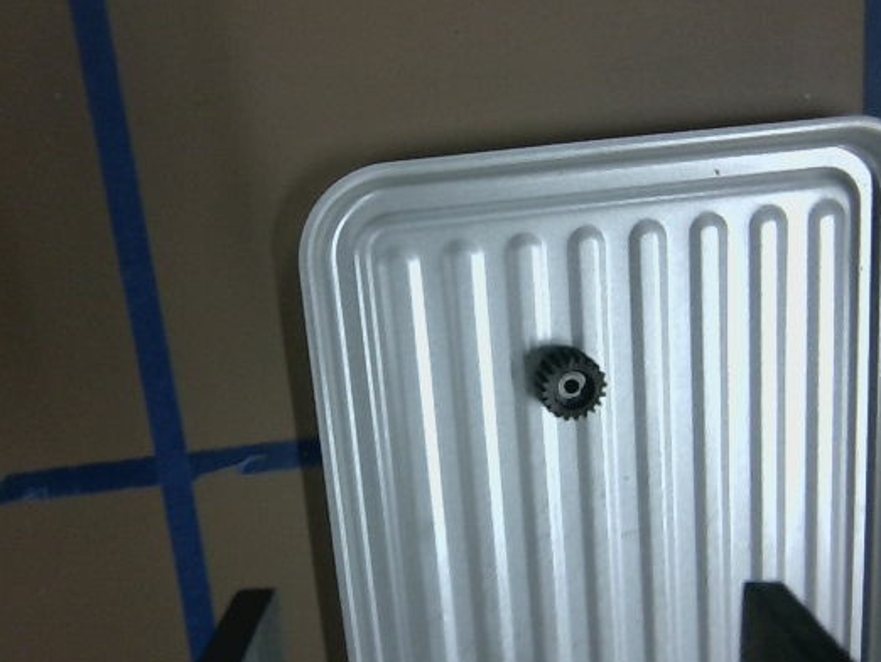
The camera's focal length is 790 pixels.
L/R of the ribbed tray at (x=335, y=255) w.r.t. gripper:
Left.
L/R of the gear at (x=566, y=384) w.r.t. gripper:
Right.
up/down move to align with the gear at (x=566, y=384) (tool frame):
Up by 0.03 m.
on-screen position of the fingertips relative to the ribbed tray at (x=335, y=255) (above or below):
Below.
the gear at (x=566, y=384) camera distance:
0.25 m.
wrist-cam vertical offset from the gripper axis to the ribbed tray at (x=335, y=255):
Up by 0.07 m.
